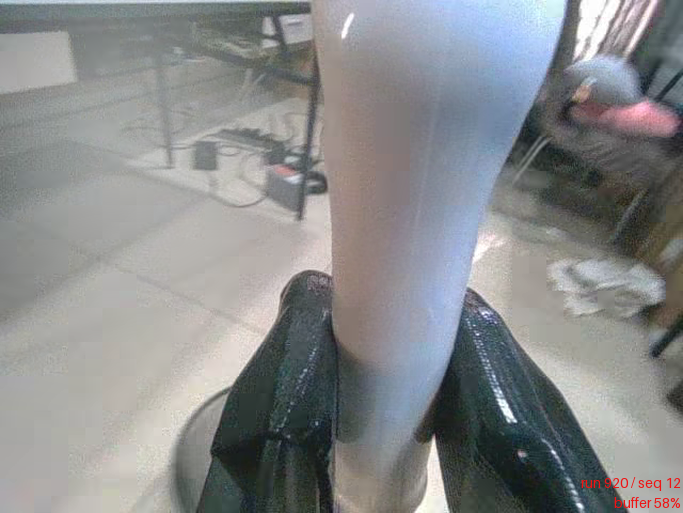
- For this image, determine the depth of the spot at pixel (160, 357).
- Around 0.86 m.
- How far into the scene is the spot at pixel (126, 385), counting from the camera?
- Looks like 0.82 m.
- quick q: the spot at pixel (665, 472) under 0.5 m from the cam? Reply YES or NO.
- NO.
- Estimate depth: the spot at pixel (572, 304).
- Around 1.19 m.
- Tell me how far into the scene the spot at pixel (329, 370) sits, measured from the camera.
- About 0.06 m.
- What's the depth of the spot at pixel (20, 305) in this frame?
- It's roughly 0.90 m from the lens.
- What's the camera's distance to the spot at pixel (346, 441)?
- Close to 0.08 m.
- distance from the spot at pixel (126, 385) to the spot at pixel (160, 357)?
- About 0.08 m apart.
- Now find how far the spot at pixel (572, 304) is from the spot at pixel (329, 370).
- About 1.30 m, straight-line.
